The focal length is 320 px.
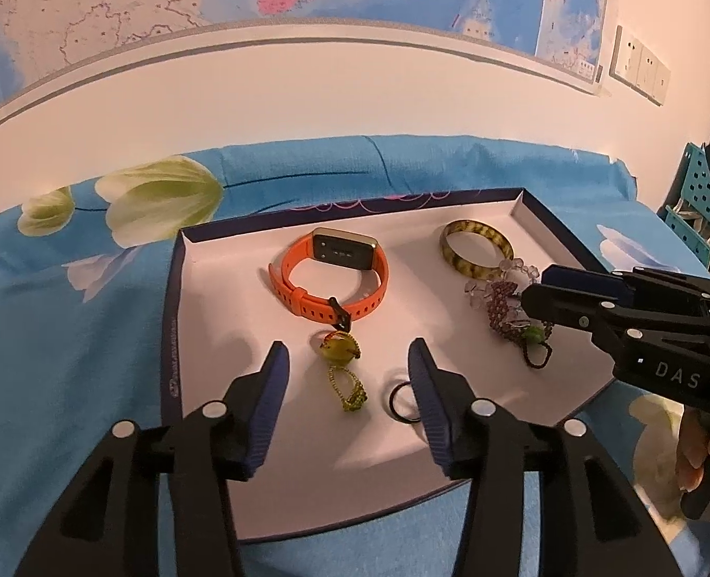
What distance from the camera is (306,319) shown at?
187mm

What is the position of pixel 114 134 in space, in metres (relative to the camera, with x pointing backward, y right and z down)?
(-0.201, -0.214, -0.133)

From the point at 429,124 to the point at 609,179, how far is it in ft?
1.225

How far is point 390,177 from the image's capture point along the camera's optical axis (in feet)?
0.955

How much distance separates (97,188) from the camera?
8.40 inches

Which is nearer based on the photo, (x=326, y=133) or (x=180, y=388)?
(x=180, y=388)

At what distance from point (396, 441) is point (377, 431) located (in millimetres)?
11

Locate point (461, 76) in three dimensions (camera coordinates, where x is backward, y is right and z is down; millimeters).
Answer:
(-259, 110, -210)

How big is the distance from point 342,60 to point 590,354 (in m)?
0.306

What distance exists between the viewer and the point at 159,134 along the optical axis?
220 millimetres

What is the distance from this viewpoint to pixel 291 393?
0.513ft

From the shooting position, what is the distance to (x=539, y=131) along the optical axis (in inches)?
12.94

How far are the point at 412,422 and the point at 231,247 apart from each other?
161 mm

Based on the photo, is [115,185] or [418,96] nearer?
[115,185]

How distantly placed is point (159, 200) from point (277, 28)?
0.589ft

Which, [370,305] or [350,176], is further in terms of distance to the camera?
[350,176]

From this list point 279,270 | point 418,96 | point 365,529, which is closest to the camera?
point 365,529

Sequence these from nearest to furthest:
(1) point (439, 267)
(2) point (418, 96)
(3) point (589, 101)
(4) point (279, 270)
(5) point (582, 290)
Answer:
(5) point (582, 290) < (4) point (279, 270) < (1) point (439, 267) < (2) point (418, 96) < (3) point (589, 101)

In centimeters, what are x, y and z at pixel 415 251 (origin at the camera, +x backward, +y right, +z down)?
(-23.3, 4.5, -2.7)

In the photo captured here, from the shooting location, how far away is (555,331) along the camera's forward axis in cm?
19.4

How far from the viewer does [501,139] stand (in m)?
0.324

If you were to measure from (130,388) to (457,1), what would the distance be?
1.294ft

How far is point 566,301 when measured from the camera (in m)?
0.133
